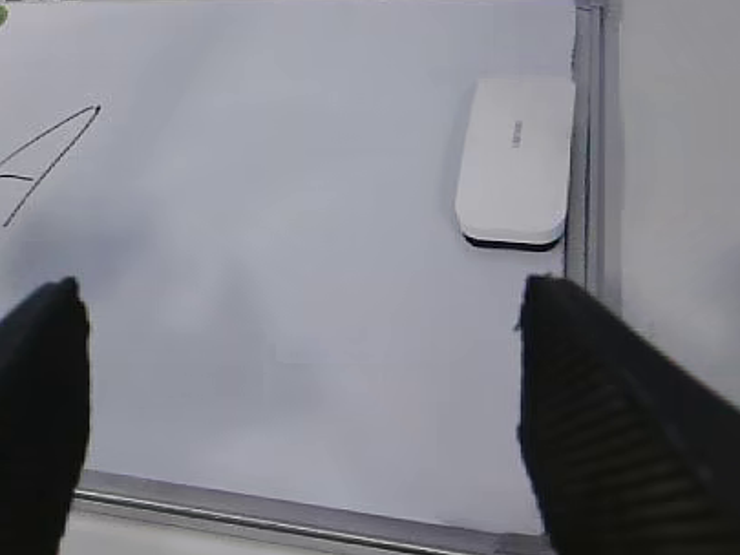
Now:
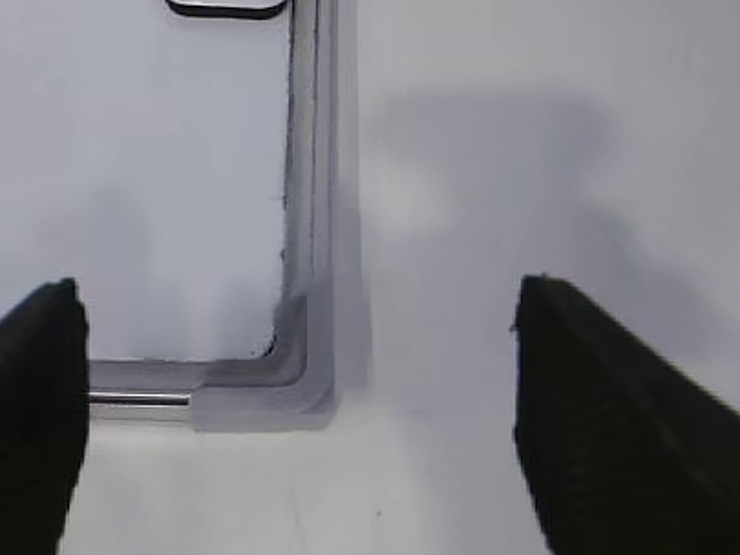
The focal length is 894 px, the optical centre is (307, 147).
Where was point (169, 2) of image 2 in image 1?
[466, 237]
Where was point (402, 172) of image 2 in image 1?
hidden
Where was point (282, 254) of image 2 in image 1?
hidden
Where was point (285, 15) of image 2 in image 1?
[559, 248]
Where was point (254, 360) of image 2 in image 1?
[537, 537]
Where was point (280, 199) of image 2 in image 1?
hidden
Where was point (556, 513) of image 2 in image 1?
on the gripper
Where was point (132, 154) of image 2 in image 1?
[438, 359]
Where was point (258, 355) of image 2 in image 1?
[538, 532]
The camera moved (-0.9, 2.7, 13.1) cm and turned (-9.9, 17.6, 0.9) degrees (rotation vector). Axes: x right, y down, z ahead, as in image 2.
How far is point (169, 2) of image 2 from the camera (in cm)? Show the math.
In image 1: (466, 237)
Lens distortion: small
Corrected for the turn = (466, 237) rotated by (9.9, -17.6, -0.9) degrees = (188, 80)
Parallax in y = 80 − 2 = 78 px
Pixels from centre = 80 − 147 = -67 px
Depth = (focal length × move down − pixels from centre × move ahead) / parallax = (894 × 2.7 − (-67) × 13.1) / 78 = (2413.8 − (-877.7)) / 78 = 3291.5 / 78 = 42.2 cm
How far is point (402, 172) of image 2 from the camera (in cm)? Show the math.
In image 1: hidden, so can't triangulate
Depth by eye ≈ 37.3 cm
